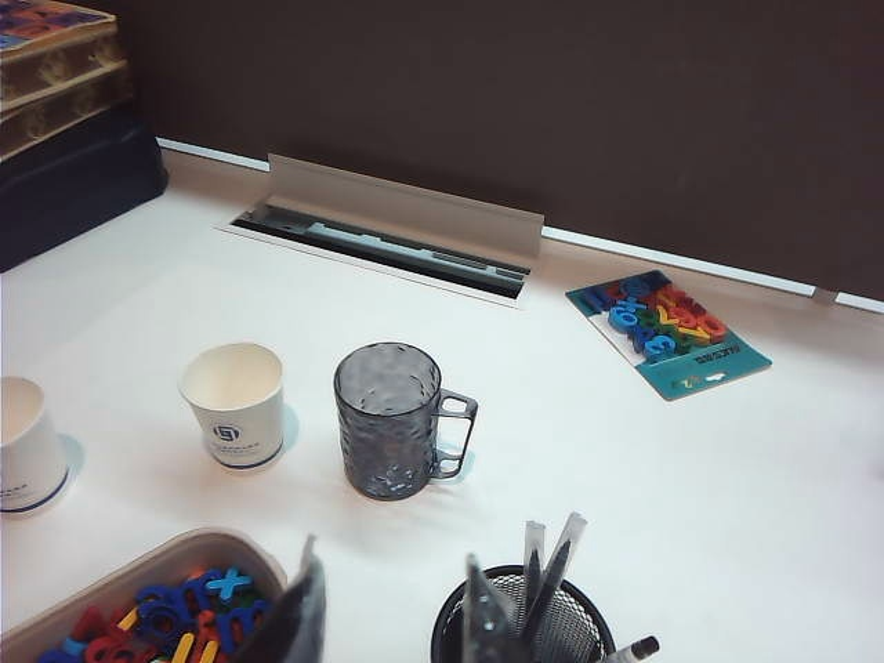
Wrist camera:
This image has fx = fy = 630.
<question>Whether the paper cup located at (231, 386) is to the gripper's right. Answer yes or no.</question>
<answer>no</answer>
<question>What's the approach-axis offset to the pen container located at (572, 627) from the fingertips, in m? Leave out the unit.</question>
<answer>0.140</answer>
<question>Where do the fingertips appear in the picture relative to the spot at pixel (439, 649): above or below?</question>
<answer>above</answer>
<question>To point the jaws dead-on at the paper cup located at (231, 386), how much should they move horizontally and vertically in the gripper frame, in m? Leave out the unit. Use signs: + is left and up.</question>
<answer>(0.171, -0.217)</answer>
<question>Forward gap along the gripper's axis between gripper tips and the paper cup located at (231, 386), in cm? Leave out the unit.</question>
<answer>33.5</answer>
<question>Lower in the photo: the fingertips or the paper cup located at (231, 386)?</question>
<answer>the fingertips</answer>
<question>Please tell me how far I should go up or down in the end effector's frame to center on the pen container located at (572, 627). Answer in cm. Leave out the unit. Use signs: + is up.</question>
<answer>-22.5</answer>
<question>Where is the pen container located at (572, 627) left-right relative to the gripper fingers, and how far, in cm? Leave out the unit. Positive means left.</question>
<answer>-7.0</answer>
